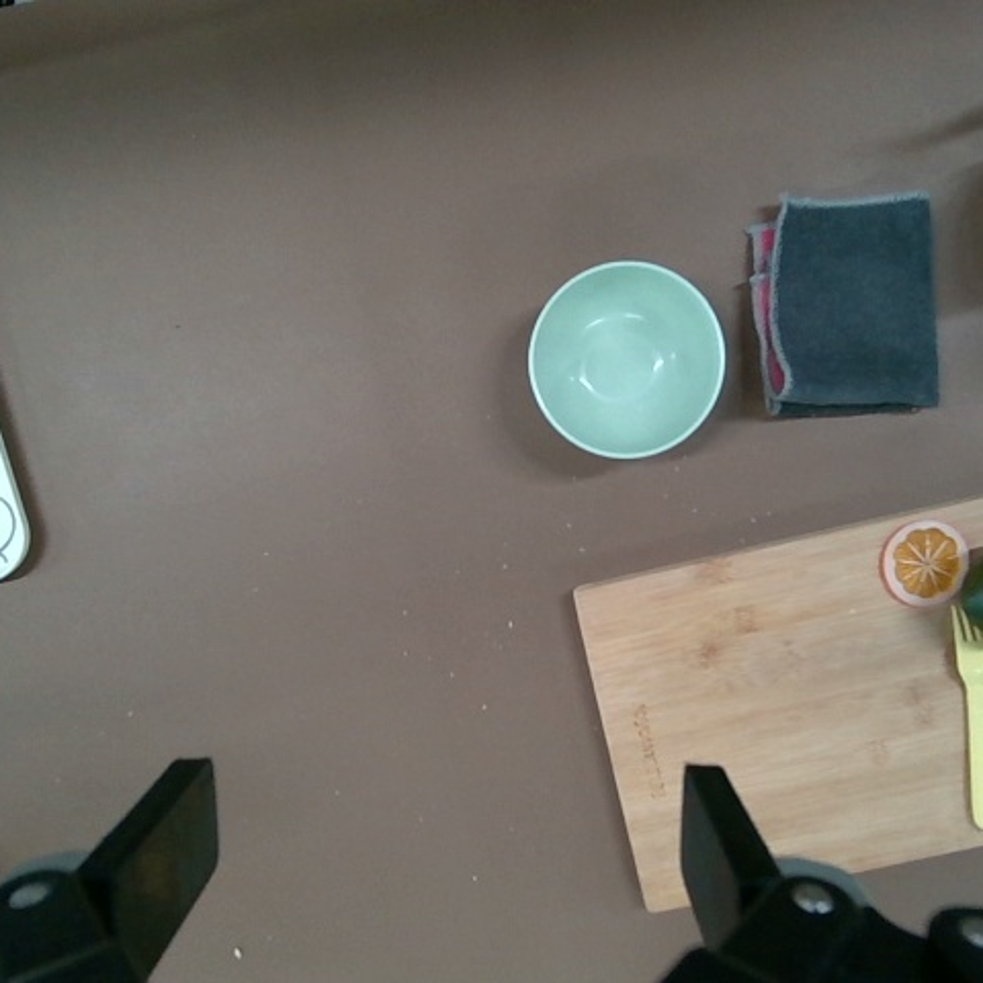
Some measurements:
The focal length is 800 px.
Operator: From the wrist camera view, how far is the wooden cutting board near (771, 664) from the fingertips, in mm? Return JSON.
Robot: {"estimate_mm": 424}
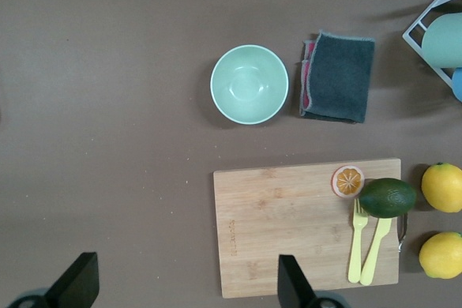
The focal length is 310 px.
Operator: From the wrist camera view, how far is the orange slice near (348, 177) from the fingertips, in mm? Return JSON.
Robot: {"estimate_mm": 444}
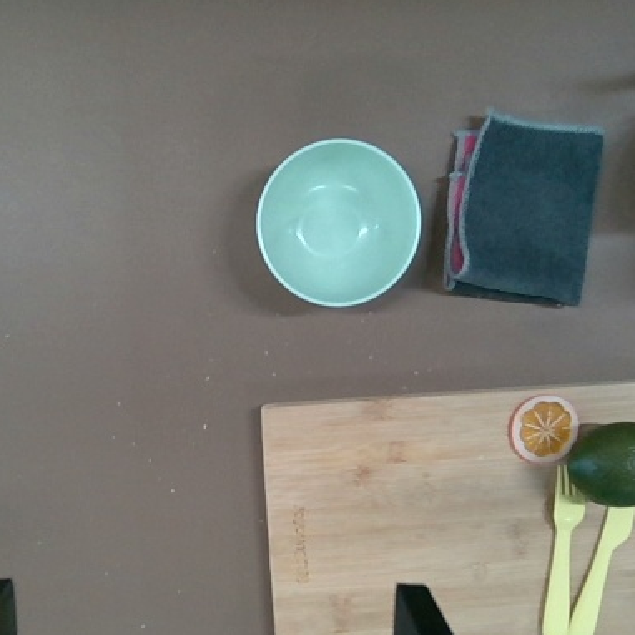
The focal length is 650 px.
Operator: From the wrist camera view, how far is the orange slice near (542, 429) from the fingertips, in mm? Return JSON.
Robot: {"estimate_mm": 444}
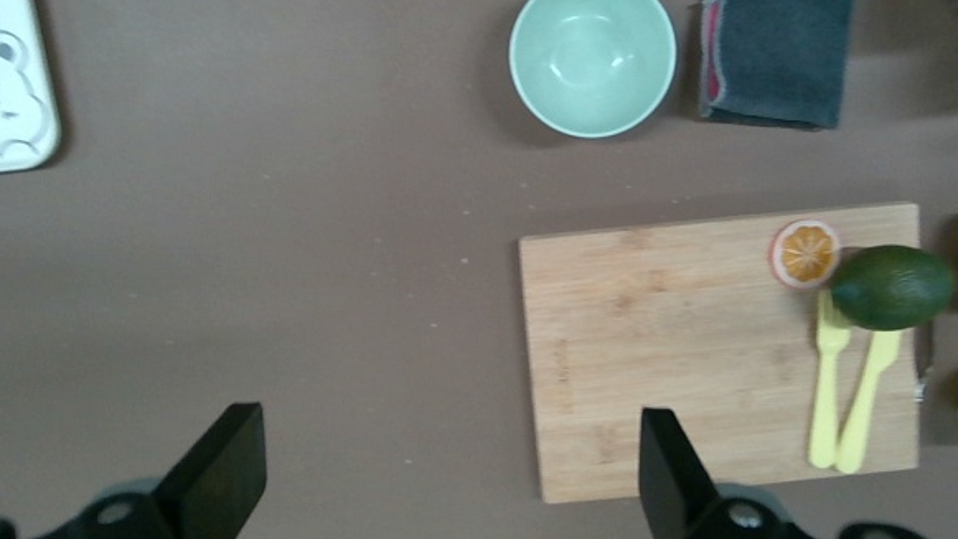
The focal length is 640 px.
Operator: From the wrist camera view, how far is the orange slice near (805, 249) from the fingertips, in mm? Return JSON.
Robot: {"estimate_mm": 444}
